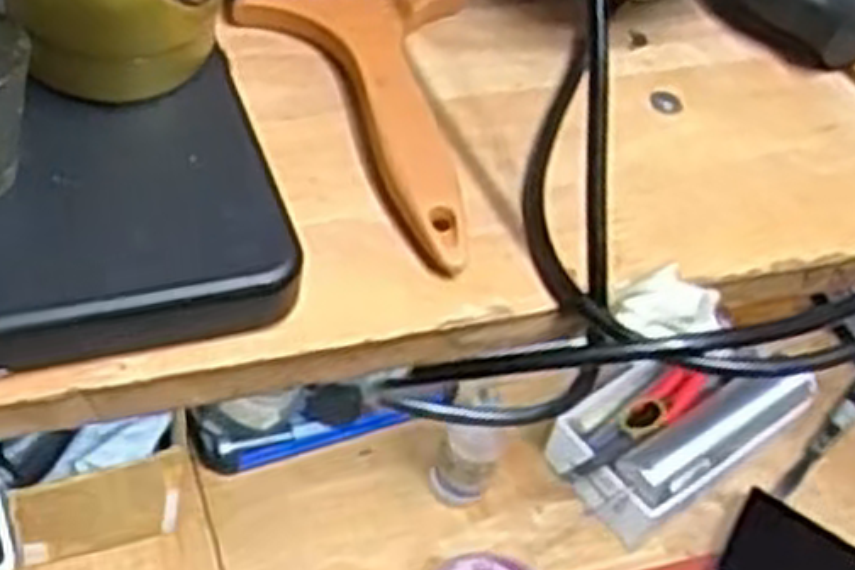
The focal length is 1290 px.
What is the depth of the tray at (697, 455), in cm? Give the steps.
Edge pixels: (608, 529), (810, 376)
Physical size ≈ 15.6 cm
Size in pixels = √((810 − 608)² + (529 − 376)²) = 253 px
Distance from the camera = focal length × physical size ÷ size in pixels = 1290 × 15.6 ÷ 253 = 79.5 cm
